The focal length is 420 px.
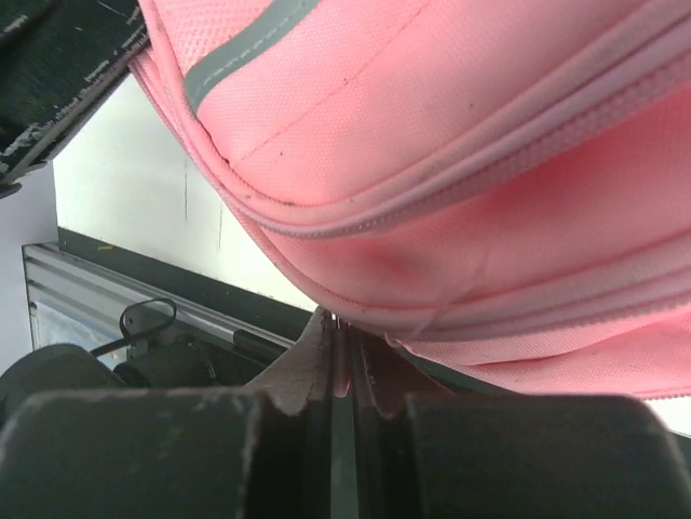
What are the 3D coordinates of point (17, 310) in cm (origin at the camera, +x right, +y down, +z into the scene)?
(-40.6, 6.1, 51.8)

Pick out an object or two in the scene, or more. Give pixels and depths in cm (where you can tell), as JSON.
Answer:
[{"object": "metal rail", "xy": [131, 285], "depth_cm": 41.1}, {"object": "bag", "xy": [454, 108]}]

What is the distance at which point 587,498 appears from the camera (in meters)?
0.028

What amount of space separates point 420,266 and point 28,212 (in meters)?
0.557

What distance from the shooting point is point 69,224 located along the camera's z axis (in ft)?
1.472

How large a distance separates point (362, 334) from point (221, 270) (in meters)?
0.252

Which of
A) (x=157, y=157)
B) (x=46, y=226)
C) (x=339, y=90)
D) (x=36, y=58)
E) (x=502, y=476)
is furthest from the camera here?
(x=46, y=226)

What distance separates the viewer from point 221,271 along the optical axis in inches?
13.40

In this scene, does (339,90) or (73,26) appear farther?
(73,26)

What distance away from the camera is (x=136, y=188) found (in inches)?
14.85

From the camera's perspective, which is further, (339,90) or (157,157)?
(157,157)

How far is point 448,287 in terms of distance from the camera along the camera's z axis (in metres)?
0.097

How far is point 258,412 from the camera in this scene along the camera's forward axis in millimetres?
33

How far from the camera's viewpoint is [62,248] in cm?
48.2

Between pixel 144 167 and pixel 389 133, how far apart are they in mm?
335

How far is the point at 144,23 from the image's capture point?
13.7cm

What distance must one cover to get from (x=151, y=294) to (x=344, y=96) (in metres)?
0.352

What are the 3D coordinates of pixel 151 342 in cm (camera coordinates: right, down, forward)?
(-16.9, 7.0, 36.6)
